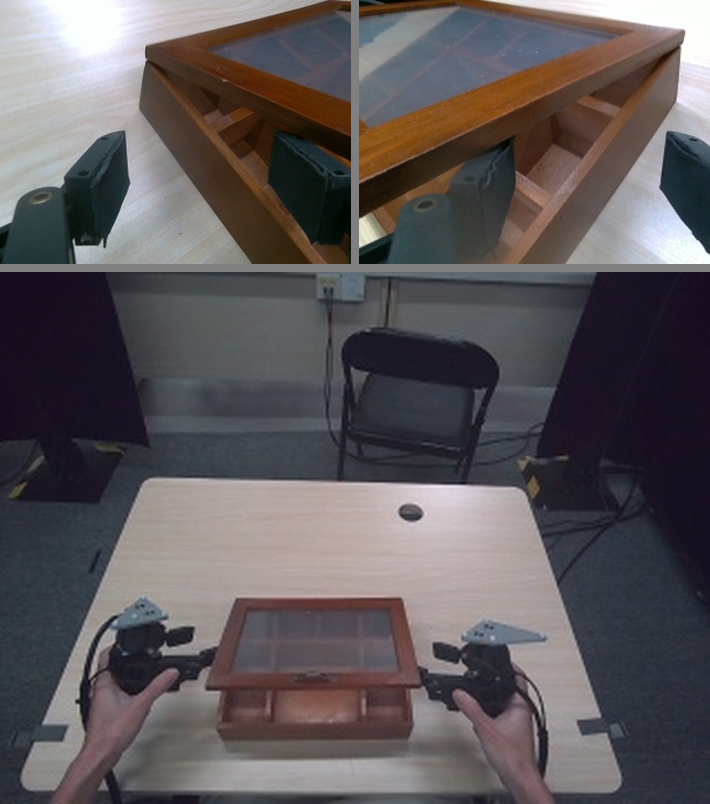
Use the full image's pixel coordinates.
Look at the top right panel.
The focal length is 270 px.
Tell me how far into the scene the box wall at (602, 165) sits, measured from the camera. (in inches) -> About 5.6 in.
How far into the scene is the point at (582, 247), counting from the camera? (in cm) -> That's 16.3 cm.
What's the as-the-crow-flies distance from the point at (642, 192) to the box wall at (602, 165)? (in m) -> Just about 0.050 m.
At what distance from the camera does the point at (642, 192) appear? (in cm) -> I'd estimate 17.0 cm.
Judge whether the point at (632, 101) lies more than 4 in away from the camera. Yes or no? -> yes
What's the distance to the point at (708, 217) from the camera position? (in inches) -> Around 2.8 in.
